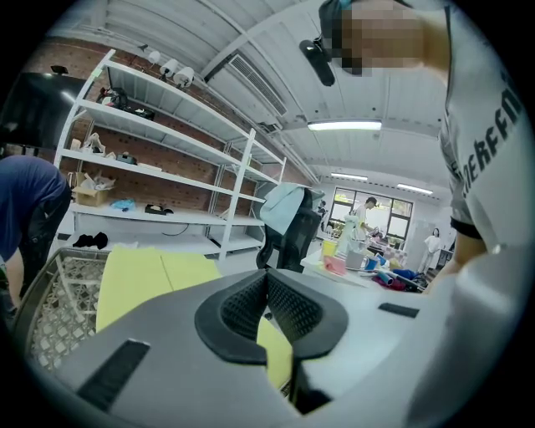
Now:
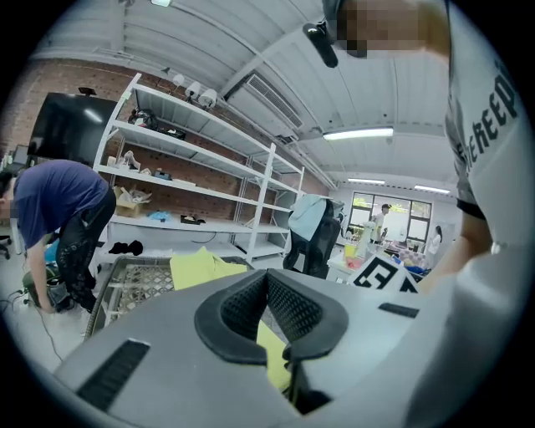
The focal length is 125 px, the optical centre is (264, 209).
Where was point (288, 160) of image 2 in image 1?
[270, 149]
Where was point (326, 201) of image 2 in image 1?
[304, 190]
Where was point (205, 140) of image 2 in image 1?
[179, 122]
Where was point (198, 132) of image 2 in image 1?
[172, 114]
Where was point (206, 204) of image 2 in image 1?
[177, 193]
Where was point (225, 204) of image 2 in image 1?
[199, 193]
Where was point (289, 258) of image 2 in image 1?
[263, 254]
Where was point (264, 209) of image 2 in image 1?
[241, 200]
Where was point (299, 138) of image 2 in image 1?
[283, 127]
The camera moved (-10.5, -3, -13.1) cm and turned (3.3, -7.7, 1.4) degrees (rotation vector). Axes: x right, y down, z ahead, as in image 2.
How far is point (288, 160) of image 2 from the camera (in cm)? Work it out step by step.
In image 1: (270, 149)
Lens distortion: small
Without the rotation = (270, 149) rotated by (-3.3, 7.7, -1.4) degrees = (285, 157)
Parallax in x = 285 - 288 = -3 px, too small to triangulate
Depth ~ 317.1 cm
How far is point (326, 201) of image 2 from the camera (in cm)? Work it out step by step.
In image 1: (304, 190)
Lens distortion: small
Without the rotation = (304, 190) rotated by (-3.3, 7.7, -1.4) degrees = (323, 195)
Parallax in y = 195 - 201 = -6 px, too small to triangulate
Depth ~ 95.5 cm
